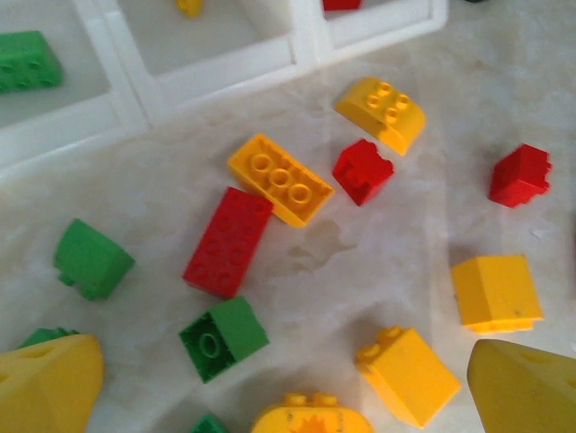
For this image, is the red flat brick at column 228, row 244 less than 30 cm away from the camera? yes
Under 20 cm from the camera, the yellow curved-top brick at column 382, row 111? no
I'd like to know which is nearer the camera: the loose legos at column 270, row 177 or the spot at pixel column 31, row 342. spot at pixel column 31, row 342
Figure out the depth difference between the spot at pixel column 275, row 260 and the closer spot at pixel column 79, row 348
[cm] 15.3
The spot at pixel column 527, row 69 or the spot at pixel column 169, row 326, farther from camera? spot at pixel column 527, row 69
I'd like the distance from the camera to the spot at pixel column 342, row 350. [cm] 22.0
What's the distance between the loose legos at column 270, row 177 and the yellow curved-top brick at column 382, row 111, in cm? 9.8
